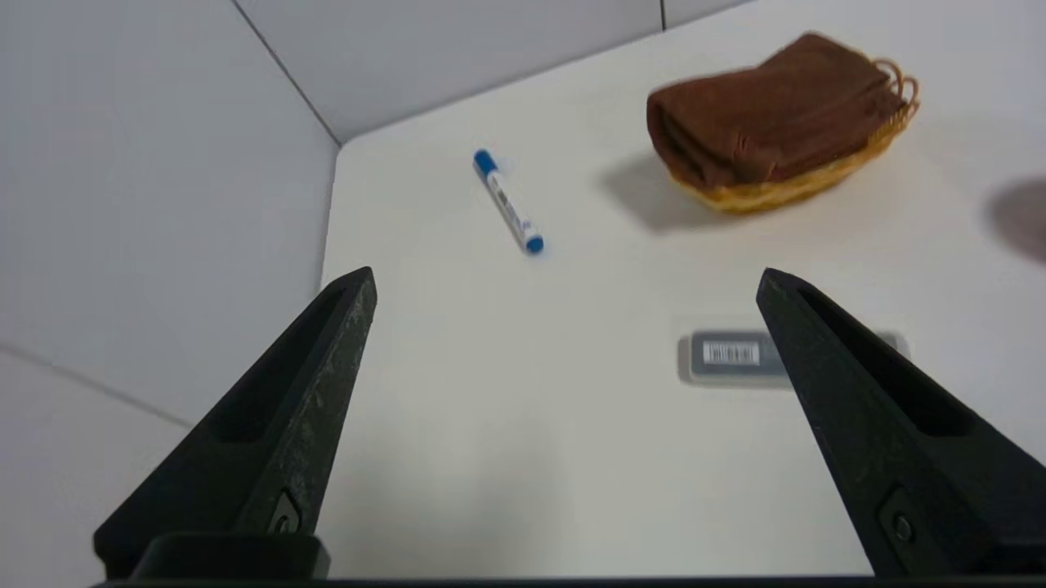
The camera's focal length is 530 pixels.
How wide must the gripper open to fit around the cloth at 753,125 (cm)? 8.3 cm wide.
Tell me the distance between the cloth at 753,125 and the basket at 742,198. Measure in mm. About 53 mm, straight-line.
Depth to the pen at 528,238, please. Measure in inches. Around 17.6 in.
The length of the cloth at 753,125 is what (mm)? close to 159 mm
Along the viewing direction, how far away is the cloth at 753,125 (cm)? It's roughly 34.6 cm from the lens.
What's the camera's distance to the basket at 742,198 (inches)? The depth is 14.8 in.
